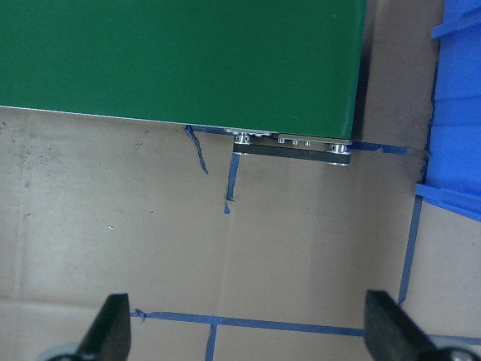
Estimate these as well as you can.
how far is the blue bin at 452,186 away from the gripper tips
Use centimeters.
roughly 36.3 centimeters
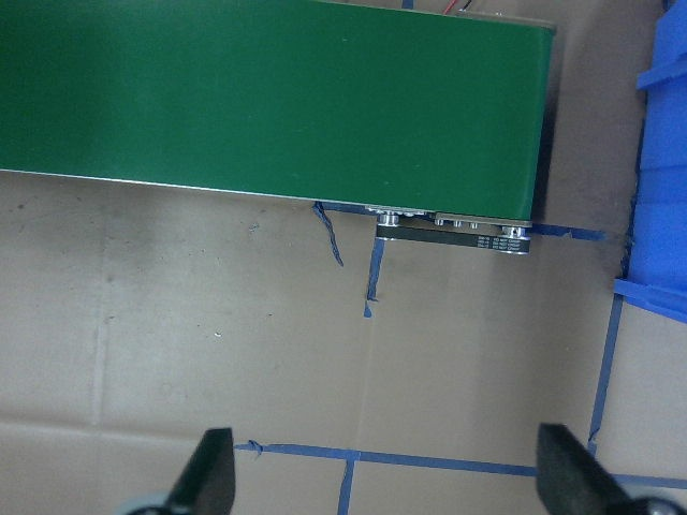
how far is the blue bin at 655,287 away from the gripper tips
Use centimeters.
roughly 36.3 centimeters
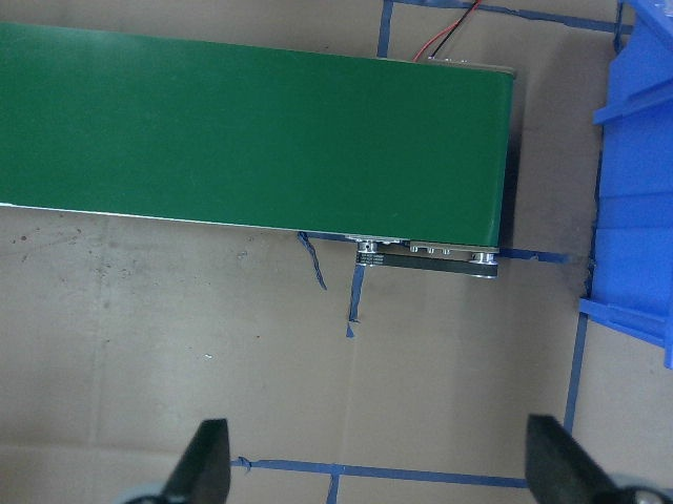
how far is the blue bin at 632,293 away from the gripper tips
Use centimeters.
roughly 36.7 centimeters
